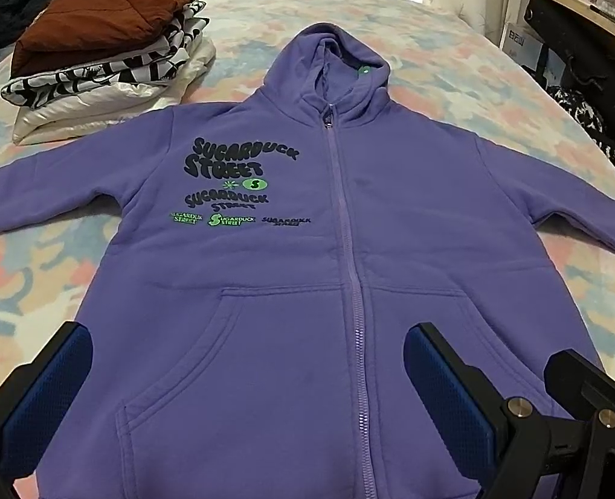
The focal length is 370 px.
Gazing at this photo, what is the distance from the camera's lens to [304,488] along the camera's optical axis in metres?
0.219

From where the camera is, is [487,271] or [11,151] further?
[11,151]

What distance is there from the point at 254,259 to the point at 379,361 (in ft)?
0.483

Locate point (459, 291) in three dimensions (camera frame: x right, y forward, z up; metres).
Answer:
(0.148, 0.340, -0.041)

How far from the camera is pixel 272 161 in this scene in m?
0.438

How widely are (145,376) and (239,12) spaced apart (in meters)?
0.968

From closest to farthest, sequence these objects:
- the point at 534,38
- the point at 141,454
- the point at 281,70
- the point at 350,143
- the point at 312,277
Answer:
the point at 141,454 < the point at 312,277 < the point at 350,143 < the point at 281,70 < the point at 534,38

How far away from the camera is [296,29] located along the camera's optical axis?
78.2 centimetres

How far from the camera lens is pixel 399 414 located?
261 millimetres

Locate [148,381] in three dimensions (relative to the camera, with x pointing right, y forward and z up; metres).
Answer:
(-0.118, 0.255, -0.104)

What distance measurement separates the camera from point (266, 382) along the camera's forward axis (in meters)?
0.266

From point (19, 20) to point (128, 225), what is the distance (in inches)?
46.47

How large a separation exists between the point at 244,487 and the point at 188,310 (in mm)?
153

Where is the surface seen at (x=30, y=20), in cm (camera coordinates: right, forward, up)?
(-92.2, 83.8, 79.5)

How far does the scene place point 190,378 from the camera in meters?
0.260

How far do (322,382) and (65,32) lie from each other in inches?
20.90

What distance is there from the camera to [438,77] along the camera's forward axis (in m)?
0.682

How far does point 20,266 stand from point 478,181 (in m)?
0.559

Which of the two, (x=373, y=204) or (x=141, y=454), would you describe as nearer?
(x=141, y=454)

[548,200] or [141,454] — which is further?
[548,200]

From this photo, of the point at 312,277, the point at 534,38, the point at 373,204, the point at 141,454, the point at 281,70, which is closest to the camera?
the point at 141,454

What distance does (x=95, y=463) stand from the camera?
203 mm

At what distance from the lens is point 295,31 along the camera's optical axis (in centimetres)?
77.6
